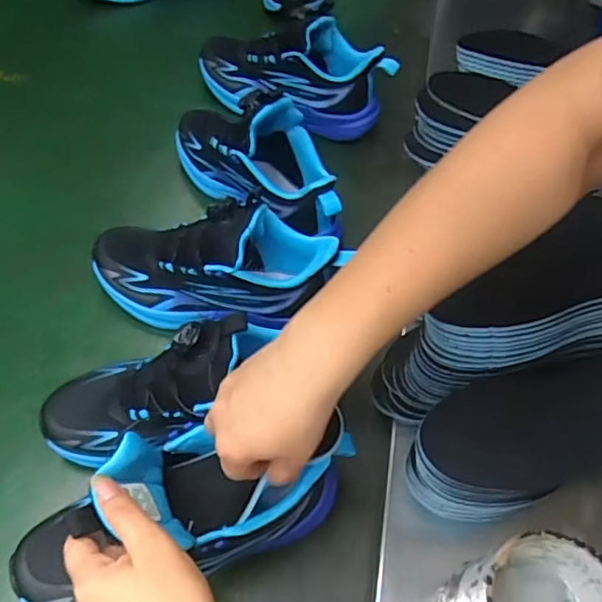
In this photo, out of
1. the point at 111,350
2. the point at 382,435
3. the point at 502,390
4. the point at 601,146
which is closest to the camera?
the point at 601,146

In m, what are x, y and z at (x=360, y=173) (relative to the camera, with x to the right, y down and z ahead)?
(0.074, -0.159, 0.725)

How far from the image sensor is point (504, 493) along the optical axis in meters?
0.40

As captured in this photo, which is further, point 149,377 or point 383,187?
point 383,187

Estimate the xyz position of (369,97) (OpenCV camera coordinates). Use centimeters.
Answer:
(8.1, -24.2, 69.7)

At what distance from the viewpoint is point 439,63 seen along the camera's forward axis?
4.575 ft

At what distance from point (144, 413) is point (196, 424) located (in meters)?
0.06

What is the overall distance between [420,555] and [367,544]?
0.09 meters

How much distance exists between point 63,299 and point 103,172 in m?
0.19

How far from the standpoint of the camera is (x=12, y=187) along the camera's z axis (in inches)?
26.57

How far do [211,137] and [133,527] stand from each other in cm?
43.5

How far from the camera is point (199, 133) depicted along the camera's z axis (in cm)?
65.2

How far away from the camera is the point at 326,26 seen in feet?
2.22

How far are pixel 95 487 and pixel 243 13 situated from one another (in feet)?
2.75

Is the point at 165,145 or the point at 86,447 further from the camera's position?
the point at 165,145

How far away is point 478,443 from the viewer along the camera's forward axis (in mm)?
410

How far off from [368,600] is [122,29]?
32.26 inches

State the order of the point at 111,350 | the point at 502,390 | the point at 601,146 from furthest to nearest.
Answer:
the point at 111,350
the point at 502,390
the point at 601,146

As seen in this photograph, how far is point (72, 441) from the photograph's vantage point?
1.510ft

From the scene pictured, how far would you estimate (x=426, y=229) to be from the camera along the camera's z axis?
0.945ft

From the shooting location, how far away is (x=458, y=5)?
4.368ft

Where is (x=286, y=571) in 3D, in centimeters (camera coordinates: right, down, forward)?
(-1.1, 21.6, 46.6)
